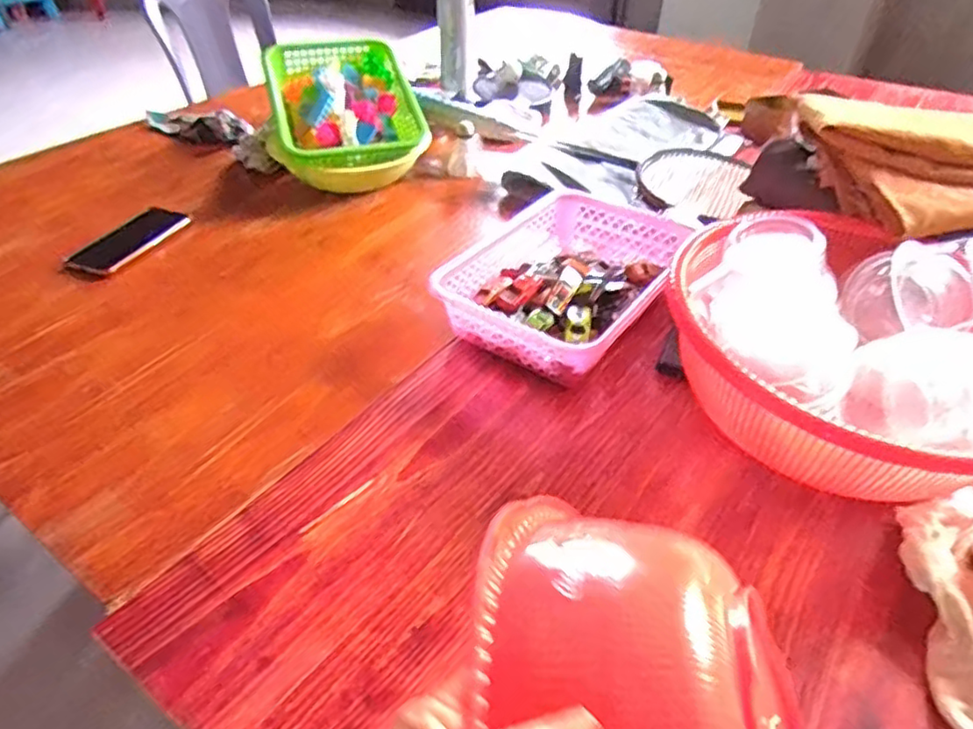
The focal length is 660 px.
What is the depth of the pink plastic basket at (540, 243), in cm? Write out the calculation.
Edges: (440, 266), (611, 346)
True size ~ 22.7 cm
Size in pixels = sqrt((611 - 440)**2 + (346 - 266)**2) = 189 px
Depth = focal length * true size / size in pixels = 660 * 22.7 / 189 = 79.3 cm
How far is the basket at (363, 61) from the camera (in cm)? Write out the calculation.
Edges: (270, 102), (419, 103)
True size ~ 24.0 cm
Size in pixels = sqrt((419 - 270)**2 + (103 - 102)**2) = 149 px
Depth = focal length * true size / size in pixels = 660 * 24.0 / 149 = 106.3 cm
